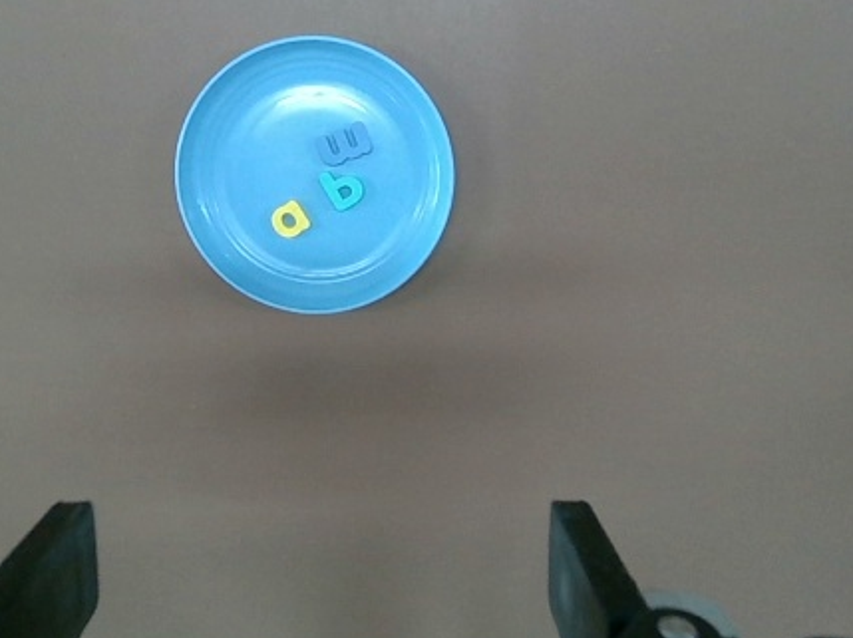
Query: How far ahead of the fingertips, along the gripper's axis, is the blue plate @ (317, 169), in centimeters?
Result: 40.6
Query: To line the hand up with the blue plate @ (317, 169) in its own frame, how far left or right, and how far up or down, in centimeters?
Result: 3.2 to the left and 6.9 up
